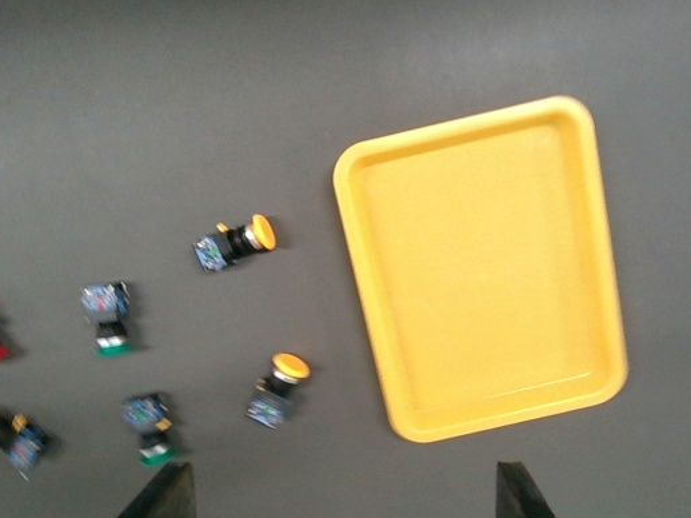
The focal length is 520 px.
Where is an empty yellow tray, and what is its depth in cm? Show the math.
Pixel: (480, 265)
Edges: (455, 121), (525, 421)
Apparent size = sqrt((525 - 455)^2 + (421 - 121)^2) = 308 px
Physical size: about 33.2 cm
Depth = focal length * physical size / apparent size = 520 * 33.2 / 308 = 56.1 cm
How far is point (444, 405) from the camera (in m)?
0.60
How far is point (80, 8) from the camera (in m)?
0.51
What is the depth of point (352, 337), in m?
0.59
